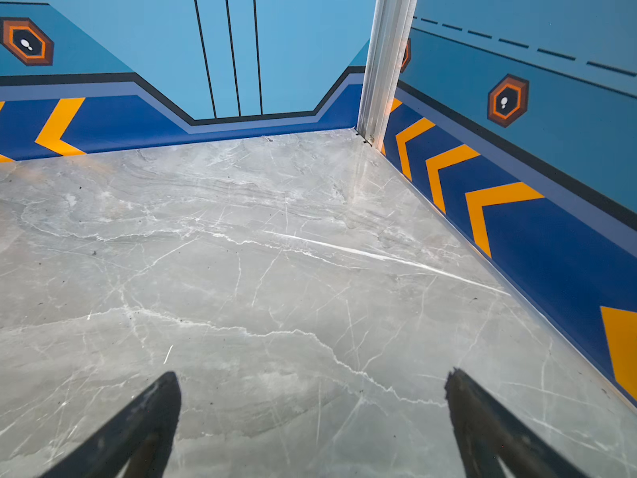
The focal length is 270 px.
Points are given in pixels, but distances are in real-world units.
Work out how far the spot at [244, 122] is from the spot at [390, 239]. Looks like 30.3 centimeters.
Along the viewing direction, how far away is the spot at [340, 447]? 15.6 centimeters or so.
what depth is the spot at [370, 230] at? The spot at [370, 230] sits about 28.2 centimeters away.
